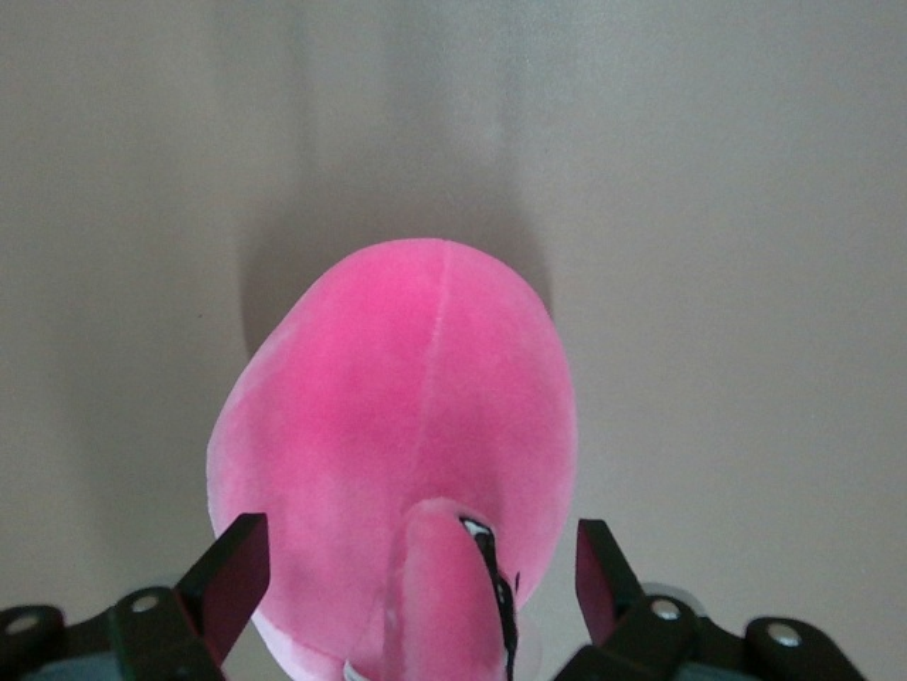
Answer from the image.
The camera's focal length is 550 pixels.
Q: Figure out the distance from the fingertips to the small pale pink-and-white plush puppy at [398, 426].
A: 1.6 in
